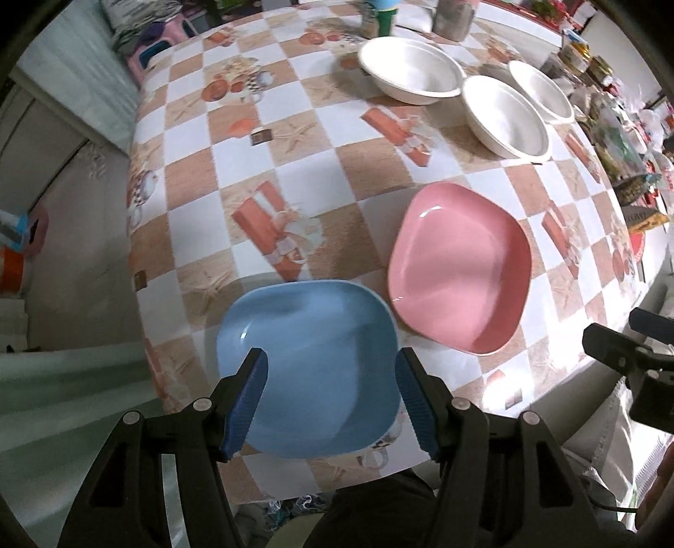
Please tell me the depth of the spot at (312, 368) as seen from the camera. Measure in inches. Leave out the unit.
8.1
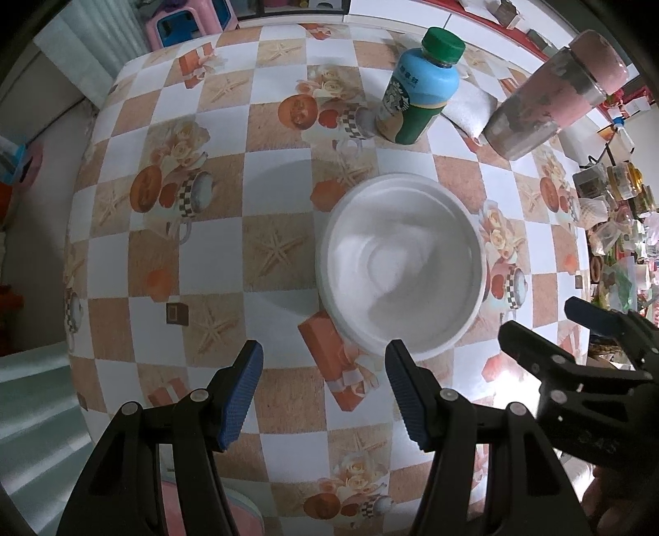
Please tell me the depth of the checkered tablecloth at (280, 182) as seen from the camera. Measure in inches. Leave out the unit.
8.2
